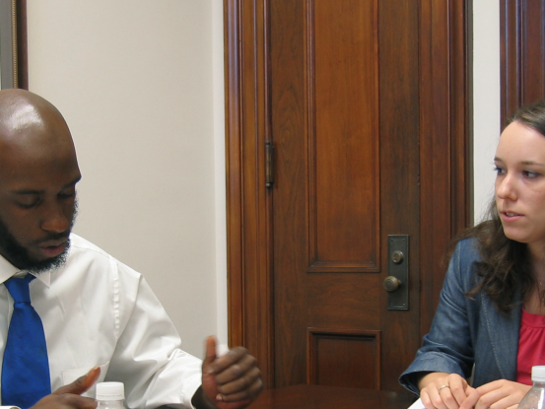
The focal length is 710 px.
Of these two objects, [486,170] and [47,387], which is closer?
[47,387]

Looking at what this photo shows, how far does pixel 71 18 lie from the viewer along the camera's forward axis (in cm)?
257

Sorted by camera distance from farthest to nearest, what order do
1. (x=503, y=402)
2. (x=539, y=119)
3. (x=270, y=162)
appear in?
(x=270, y=162)
(x=539, y=119)
(x=503, y=402)

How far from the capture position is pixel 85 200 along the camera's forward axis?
2566mm

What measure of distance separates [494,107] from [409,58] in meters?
0.38

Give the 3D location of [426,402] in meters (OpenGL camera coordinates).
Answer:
(0.31, -0.41, -1.46)

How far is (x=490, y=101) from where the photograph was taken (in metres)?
2.43

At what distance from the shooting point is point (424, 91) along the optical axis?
2.57 meters

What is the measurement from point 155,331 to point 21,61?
117 centimetres

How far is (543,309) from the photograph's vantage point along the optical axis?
176 cm

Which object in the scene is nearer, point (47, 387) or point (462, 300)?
point (47, 387)

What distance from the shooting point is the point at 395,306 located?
8.60 ft

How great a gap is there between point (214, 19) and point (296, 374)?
1.55m

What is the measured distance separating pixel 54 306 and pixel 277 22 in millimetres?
1756

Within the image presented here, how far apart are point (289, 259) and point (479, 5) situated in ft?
3.91

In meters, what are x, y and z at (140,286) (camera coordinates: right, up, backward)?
(-0.32, -0.20, -1.71)

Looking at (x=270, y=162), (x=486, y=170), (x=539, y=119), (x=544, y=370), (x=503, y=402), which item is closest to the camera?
(x=544, y=370)

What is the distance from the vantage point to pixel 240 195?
3.00 m

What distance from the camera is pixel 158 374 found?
1.61 metres

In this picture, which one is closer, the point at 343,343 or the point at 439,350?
the point at 439,350

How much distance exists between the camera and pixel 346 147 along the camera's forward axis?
2.74 metres

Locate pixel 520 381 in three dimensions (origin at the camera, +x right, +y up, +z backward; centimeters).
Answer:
(60, -43, -174)

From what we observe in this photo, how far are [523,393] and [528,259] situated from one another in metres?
0.54
